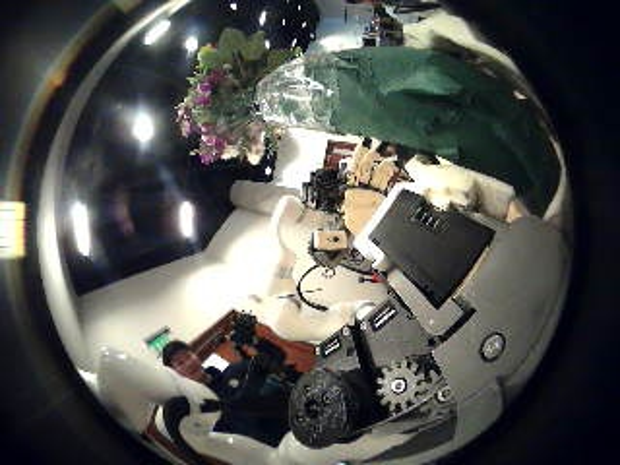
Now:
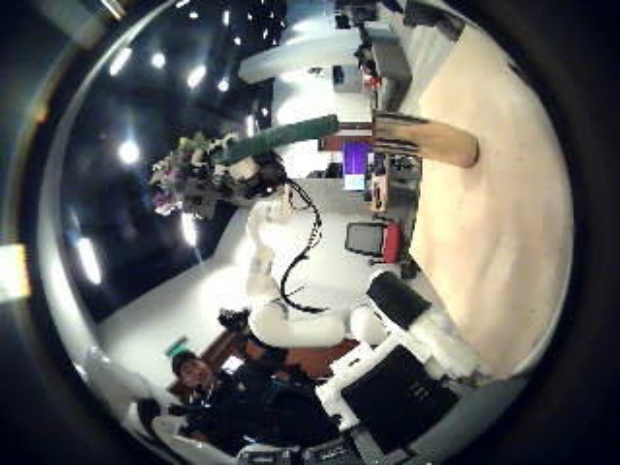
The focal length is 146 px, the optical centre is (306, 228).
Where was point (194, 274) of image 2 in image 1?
[181, 266]
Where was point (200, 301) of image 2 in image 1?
[185, 294]
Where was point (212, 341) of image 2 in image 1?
[196, 336]
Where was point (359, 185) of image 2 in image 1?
hidden
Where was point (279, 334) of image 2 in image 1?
[296, 325]
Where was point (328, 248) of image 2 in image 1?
hidden
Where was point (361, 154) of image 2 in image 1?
hidden
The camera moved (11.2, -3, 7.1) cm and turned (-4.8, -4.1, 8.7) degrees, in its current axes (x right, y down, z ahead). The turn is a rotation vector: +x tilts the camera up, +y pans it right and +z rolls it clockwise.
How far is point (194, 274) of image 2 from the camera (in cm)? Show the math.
In image 1: (181, 266)
Lens distortion: too large to triangulate
Estimated depth ≈ 218.1 cm
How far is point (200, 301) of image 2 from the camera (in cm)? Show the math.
In image 1: (185, 294)
Lens distortion: too large to triangulate
Estimated depth ≈ 159.7 cm
